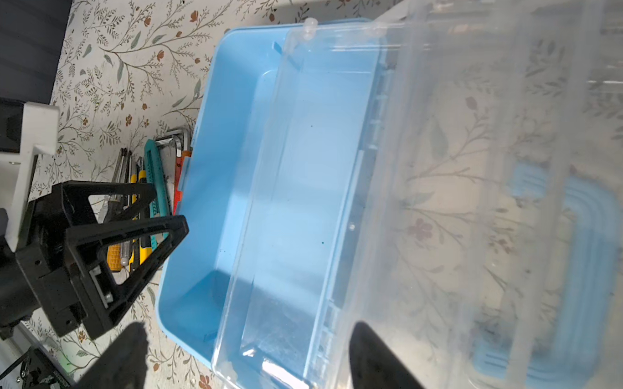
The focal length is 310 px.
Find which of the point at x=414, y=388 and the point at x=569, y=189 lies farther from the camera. The point at x=569, y=189.
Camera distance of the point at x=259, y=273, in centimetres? Roughly 31.3 cm.
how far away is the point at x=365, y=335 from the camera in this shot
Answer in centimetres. Roughly 9.4 cm.
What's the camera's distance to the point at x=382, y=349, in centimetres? Roughly 8.8 cm.
